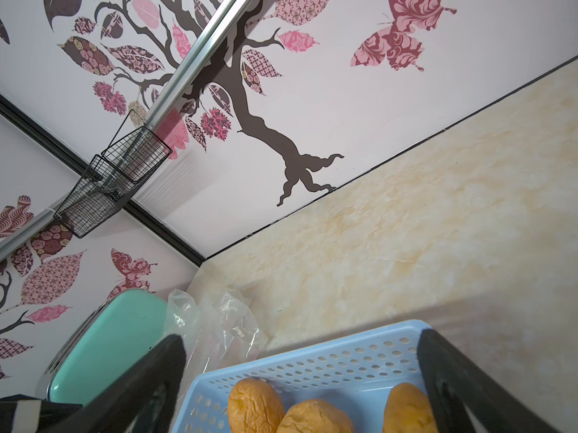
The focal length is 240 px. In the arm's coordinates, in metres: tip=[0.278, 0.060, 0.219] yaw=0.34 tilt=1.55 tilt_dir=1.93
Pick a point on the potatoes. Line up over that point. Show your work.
Potatoes: pixel (256, 405)
Going straight down, the gripper lands: below the image
Gap right in the image ~ -0.173 m
Gap up in the image ~ 0.081 m
Image right, in the arm's axes = (cos(yaw), sin(yaw)) = (cos(0.34), sin(0.34)) = (0.943, 0.333)
Image up, in the arm's axes = (-sin(yaw), cos(yaw)) = (-0.333, 0.943)
Move = gap right * image right + gap up * image up = -0.173 * (0.943, 0.333) + 0.081 * (-0.333, 0.943) = (-0.190, 0.019) m
Goal = tip + move = (0.278, 0.060) + (-0.190, 0.019) = (0.088, 0.079) m
Length of the move = sqrt((-0.190)**2 + 0.019**2) = 0.191 m
Lined up to begin with (within 0.02 m)? 0.191 >= 0.02, so no
